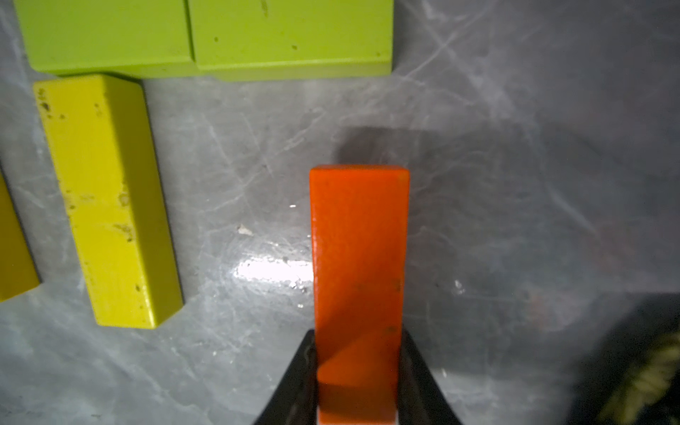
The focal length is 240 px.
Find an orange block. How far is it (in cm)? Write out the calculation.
Pixel: (350, 368)
Endpoints: (314, 294), (402, 294)
Size in the image = 402 - 314 = 88 px
True size ≈ 2.7 cm
Distance from the camera = focal length × true size / size in the image = 240 × 2.7 / 88 = 7.4 cm
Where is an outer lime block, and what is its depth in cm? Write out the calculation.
Pixel: (256, 39)
Endpoints: (193, 40), (392, 40)
Size in the image = 392 - 193 = 199 px
True size ≈ 5.9 cm
Distance from the camera = focal length × true size / size in the image = 240 × 5.9 / 199 = 7.1 cm
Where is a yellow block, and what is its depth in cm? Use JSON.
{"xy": [93, 108], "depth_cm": 8.1}
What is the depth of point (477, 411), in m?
0.101
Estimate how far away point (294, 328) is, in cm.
10.5
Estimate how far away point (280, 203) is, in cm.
9.4
